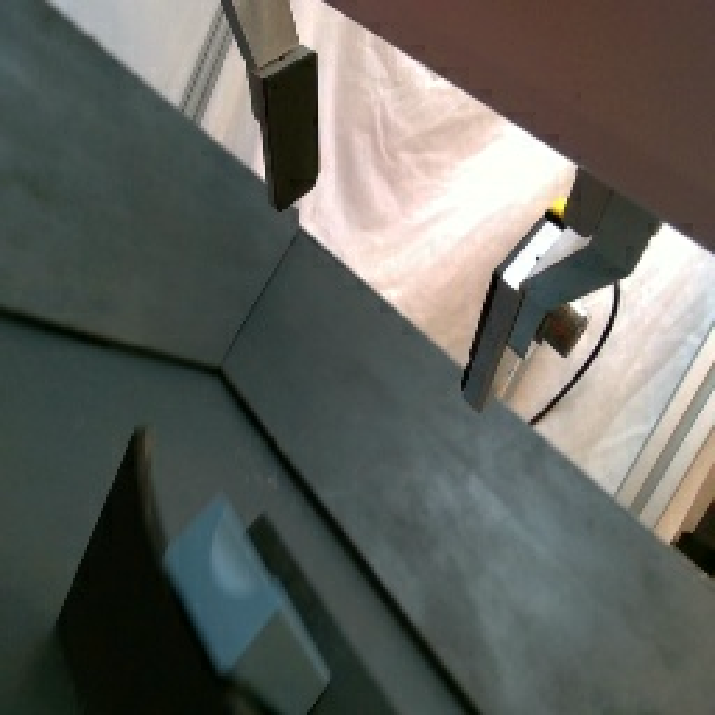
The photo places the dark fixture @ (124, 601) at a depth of 160mm.
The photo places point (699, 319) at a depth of 454mm.
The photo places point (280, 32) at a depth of 123mm.
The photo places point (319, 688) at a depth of 203mm.
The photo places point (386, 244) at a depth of 660mm.
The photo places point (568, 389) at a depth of 508mm.
